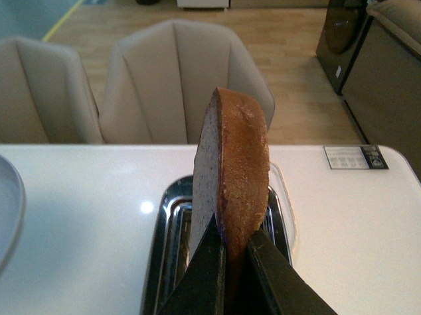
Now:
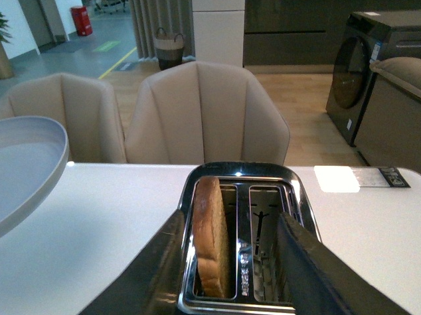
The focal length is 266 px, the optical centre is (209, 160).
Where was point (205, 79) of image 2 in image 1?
[184, 43]
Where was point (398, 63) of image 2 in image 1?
[397, 7]
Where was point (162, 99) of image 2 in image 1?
[136, 68]
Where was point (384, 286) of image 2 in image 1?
[351, 275]
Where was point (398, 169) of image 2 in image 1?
[380, 147]
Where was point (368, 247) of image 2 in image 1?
[342, 235]
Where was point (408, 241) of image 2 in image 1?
[378, 228]
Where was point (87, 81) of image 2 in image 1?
[48, 49]
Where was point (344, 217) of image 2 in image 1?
[322, 204]
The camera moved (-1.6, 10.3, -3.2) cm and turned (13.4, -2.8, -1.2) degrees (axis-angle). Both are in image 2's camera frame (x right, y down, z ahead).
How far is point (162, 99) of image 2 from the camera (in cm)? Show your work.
In image 1: (136, 68)
Lens distortion: small
With the camera's turn undone = (136, 68) rotated by (-13.4, 2.8, 1.2) degrees = (154, 133)
Disparity in y = 133 - 99 = 34 px
Pixels from centre = 133 - 160 = -27 px
Depth = (focal length * move down - pixels from centre * move ahead) / disparity = (266 * 10.3 - (-27) * (-3.2)) / 34 = (2739.8 - 86.4) / 34 = 2653.4 / 34 = 78.0 cm
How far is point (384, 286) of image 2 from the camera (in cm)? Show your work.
In image 1: (351, 275)
Lens distortion: small
With the camera's turn undone = (351, 275) rotated by (-13.4, 2.8, 1.2) degrees = (388, 368)
Disparity in y = 368 - 286 = 82 px
Pixels from centre = 368 - 160 = 208 px
Depth = (focal length * move down - pixels from centre * move ahead) / disparity = (266 * 10.3 - 208 * (-3.2)) / 82 = (2739.8 - (-665.6)) / 82 = 3405.4 / 82 = 41.5 cm
